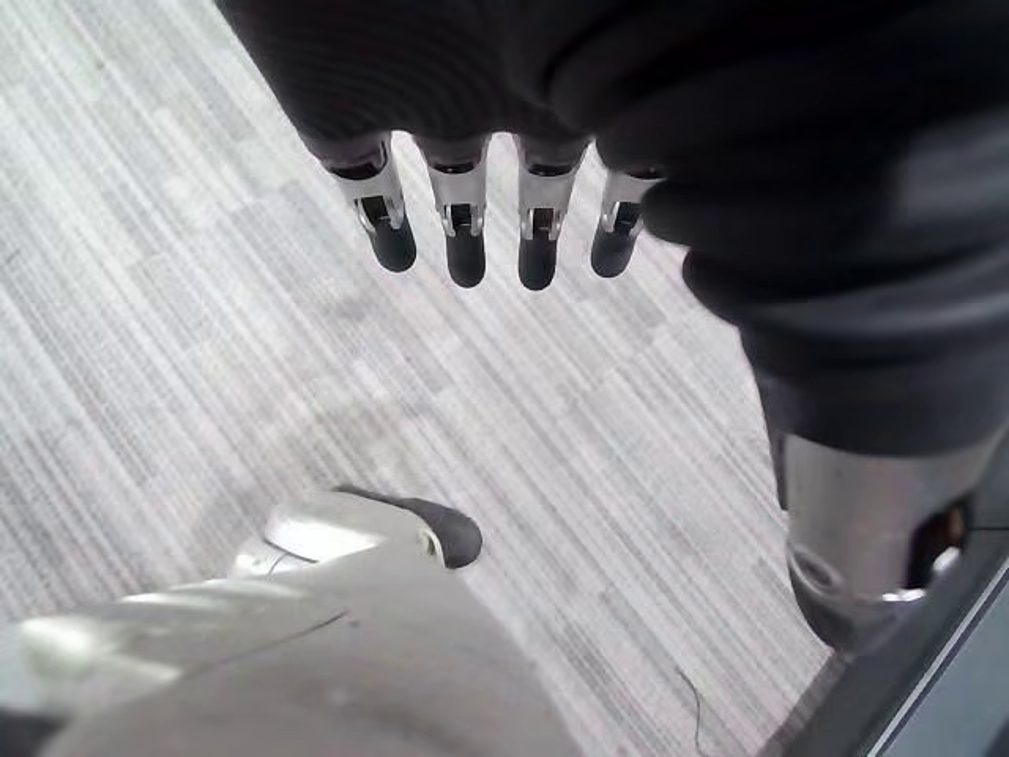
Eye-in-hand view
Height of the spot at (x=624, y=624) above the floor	0.0 in
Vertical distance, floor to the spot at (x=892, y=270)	22.0 in
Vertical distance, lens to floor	23.6 in
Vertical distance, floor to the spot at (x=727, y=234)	21.6 in
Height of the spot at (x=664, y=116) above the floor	21.9 in
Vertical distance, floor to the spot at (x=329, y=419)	0.0 in
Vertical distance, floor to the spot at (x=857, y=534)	20.9 in
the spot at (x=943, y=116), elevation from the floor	22.5 in
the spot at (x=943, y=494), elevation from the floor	21.3 in
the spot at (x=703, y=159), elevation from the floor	21.8 in
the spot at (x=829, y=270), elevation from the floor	21.9 in
